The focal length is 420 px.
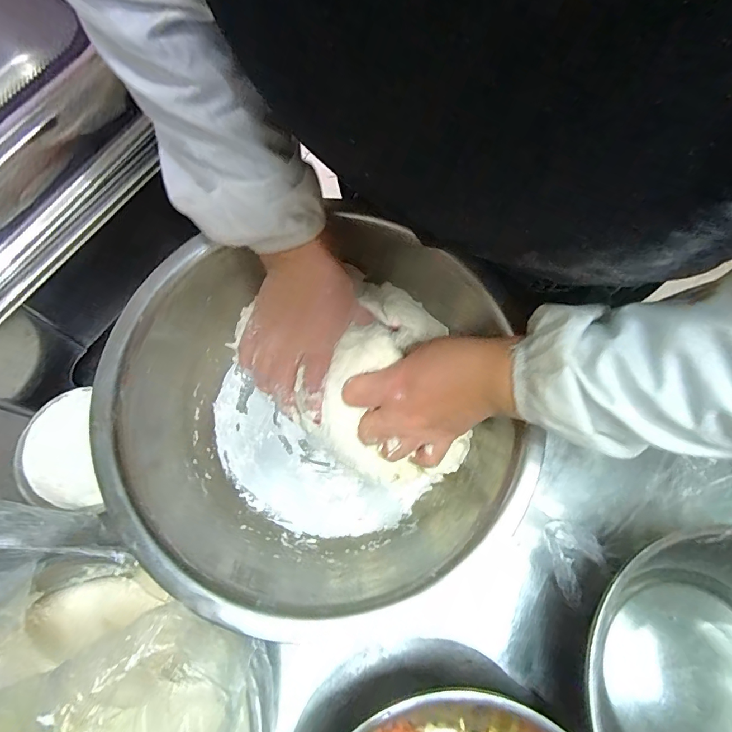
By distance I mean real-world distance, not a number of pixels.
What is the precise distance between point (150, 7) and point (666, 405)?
33.9 cm

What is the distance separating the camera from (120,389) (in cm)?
34.1

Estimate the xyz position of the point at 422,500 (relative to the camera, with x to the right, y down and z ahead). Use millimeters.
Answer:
(56, 133, 414)

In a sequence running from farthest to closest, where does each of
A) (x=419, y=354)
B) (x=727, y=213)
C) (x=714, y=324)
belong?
(x=419, y=354), (x=714, y=324), (x=727, y=213)

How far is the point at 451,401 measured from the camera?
1.043ft

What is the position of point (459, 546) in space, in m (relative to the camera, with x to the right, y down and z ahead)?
(0.070, 0.136, 0.315)

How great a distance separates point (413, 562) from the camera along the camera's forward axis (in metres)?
0.34

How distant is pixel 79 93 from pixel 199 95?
145 mm

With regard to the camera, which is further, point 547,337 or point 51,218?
point 51,218

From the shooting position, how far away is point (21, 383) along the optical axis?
0.39 metres

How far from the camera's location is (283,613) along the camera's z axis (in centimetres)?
29.1

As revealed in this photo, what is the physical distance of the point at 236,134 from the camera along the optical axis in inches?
10.78

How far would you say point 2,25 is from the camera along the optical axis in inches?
16.67

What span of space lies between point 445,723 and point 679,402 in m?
0.34

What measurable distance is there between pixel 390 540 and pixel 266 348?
0.21 metres

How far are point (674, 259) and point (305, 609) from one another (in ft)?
0.99

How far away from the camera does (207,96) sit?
25.2 cm

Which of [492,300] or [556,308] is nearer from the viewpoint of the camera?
[556,308]

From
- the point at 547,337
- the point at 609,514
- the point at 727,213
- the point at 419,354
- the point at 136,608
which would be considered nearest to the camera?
the point at 727,213

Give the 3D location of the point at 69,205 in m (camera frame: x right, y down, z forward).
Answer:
(-0.239, -0.130, 0.339)

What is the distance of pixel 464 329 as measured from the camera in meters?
0.42

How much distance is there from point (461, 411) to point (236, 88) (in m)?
0.27

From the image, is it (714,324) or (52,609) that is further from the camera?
(52,609)
